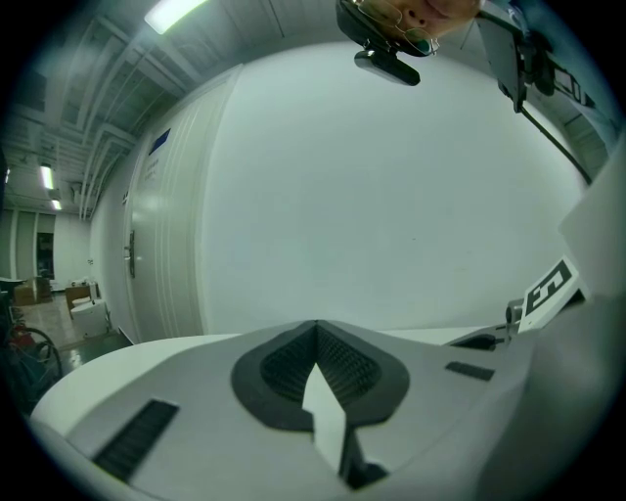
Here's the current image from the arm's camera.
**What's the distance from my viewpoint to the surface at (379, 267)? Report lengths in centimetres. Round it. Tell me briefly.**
The distance from the camera to the surface at (379, 267) is 35 cm.

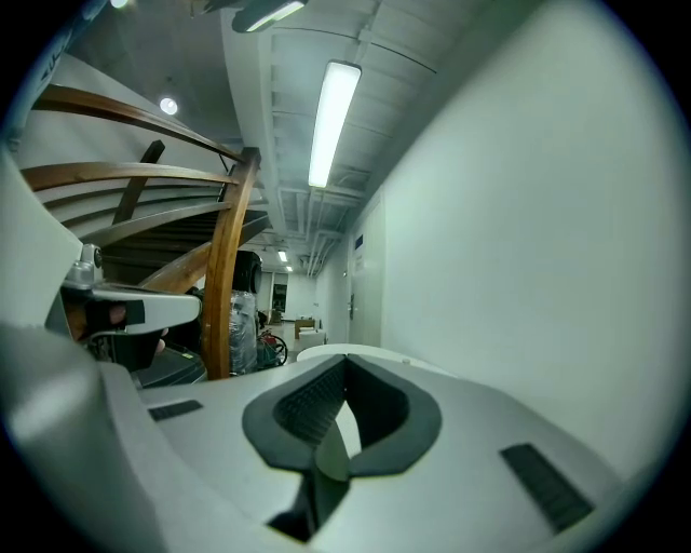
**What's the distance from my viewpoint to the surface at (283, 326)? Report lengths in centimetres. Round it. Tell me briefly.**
The distance from the camera to the surface at (283, 326) is 349 cm.

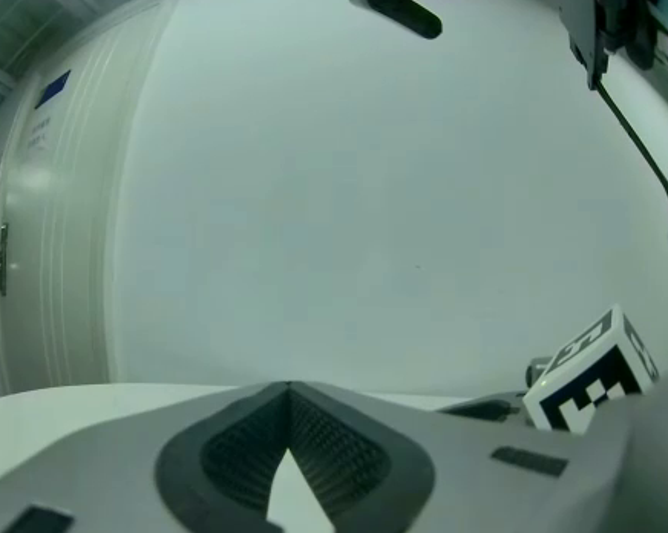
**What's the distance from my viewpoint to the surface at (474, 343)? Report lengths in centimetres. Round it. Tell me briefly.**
The distance from the camera to the surface at (474, 343) is 42 cm.

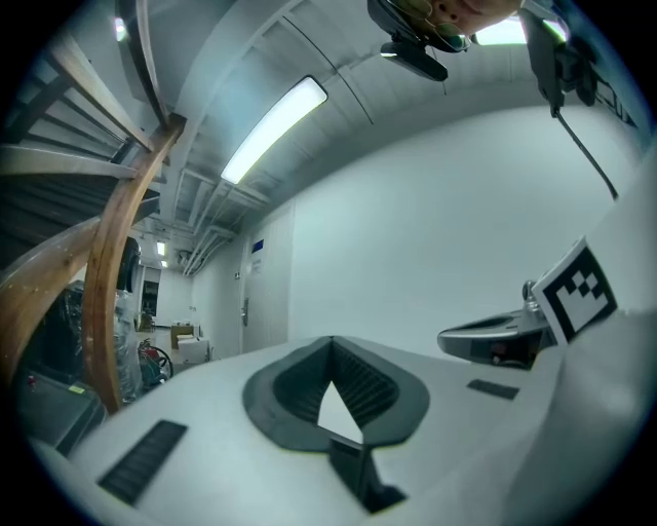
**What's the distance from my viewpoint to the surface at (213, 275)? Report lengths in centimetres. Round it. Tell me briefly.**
The distance from the camera to the surface at (213, 275) is 221 cm.

